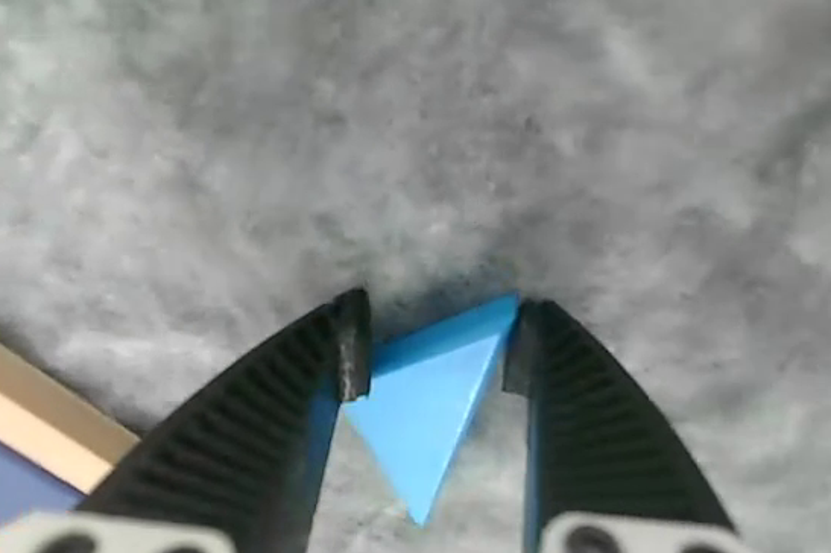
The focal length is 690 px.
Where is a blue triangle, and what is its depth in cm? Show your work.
Position in the image: (429, 406)
Edge pixels: (375, 366), (475, 414)
Size in pixels = sqrt((475 - 375)**2 + (414 - 366)**2) = 111 px
Physical size ~ 1.8 cm
Distance = focal length * physical size / size in pixels = 690 * 1.8 / 111 = 11.2 cm
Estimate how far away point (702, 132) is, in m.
0.100
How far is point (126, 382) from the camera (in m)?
0.131
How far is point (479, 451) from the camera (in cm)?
13.3
